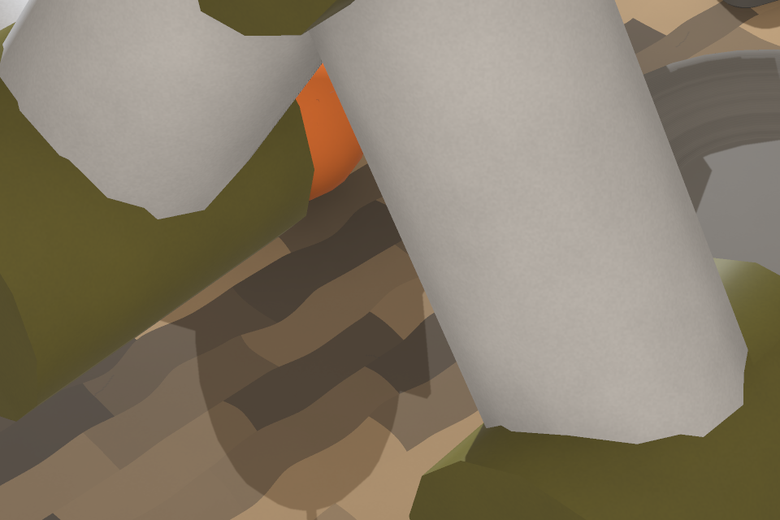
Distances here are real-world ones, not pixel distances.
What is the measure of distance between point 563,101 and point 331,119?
0.832 feet

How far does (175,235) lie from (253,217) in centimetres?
2.5

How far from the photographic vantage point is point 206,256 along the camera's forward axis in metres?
0.412

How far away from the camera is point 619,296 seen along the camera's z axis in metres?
0.357

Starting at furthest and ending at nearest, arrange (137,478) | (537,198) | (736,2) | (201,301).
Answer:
(736,2) → (201,301) → (137,478) → (537,198)

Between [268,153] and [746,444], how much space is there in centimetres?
13.1

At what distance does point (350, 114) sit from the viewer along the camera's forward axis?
1.188ft

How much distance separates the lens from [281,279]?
59.6 centimetres

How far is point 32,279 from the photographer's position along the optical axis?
37.3 cm

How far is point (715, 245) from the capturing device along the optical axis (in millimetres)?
598

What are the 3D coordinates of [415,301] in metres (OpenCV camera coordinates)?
(0.009, 0.014, 0.587)

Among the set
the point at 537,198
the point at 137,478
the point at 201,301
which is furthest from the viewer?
the point at 201,301

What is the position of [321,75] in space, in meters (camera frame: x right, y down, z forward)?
(-0.023, -0.063, 0.592)

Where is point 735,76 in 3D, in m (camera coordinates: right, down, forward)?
(0.130, -0.069, 0.650)

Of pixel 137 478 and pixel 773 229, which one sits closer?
pixel 137 478

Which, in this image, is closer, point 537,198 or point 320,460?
point 537,198

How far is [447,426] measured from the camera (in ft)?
1.787

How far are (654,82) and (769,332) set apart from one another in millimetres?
267

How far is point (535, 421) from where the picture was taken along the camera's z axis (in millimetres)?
371

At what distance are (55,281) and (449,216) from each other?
0.089 metres

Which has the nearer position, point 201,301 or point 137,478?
point 137,478

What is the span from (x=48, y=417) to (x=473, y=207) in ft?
0.802

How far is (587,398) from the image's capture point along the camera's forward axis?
36.4 cm
